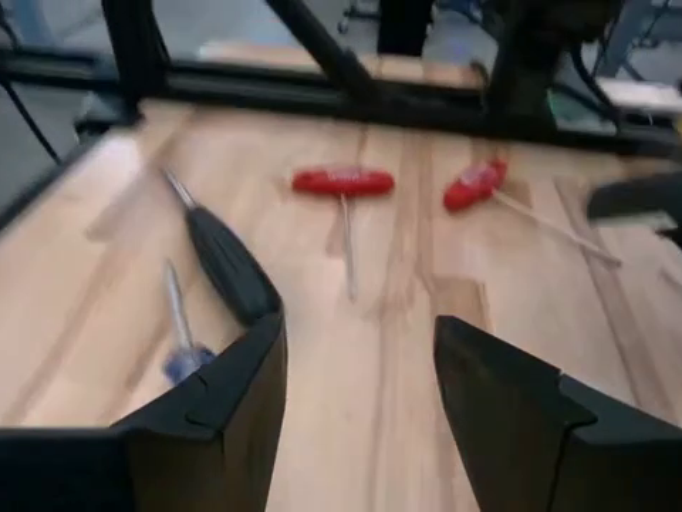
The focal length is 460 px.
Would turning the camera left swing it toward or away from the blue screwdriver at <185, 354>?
toward
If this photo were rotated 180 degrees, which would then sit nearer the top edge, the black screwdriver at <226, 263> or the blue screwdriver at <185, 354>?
the blue screwdriver
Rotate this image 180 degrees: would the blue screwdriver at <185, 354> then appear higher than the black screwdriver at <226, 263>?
yes
